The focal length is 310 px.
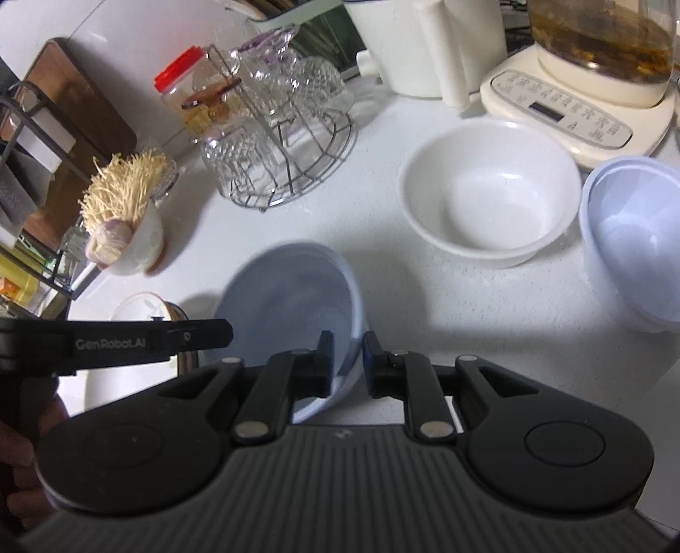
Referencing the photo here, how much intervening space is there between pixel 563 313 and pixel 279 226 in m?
0.251

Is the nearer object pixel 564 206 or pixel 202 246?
pixel 564 206

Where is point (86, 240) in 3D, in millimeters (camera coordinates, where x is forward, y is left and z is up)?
(486, 534, 41)

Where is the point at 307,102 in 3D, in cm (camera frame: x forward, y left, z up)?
(28.3, 3.6, 15.8)

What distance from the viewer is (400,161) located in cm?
27.7

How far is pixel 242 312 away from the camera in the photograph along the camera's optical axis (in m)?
0.190

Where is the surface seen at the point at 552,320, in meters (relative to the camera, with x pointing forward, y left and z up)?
(0.158, -0.127, -0.037)

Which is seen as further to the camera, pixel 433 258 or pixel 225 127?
pixel 225 127

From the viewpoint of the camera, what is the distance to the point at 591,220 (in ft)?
0.482

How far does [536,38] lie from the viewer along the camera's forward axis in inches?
7.65

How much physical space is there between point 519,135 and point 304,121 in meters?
0.198

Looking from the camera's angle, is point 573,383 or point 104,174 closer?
point 573,383

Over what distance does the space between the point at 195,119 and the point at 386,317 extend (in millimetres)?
414

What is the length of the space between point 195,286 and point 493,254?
287 millimetres

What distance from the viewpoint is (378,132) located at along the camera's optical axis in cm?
31.1

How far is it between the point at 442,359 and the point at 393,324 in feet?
0.134

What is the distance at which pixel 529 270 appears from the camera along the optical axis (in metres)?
0.180

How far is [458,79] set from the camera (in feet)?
0.737

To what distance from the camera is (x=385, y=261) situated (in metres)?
0.230

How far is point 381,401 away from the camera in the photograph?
0.586ft

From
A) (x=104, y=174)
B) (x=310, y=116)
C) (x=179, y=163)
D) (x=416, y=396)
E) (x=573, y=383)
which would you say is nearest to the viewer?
(x=416, y=396)

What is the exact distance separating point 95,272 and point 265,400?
2.005ft

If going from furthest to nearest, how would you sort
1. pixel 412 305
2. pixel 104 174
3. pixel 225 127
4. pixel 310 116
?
pixel 104 174 → pixel 310 116 → pixel 225 127 → pixel 412 305
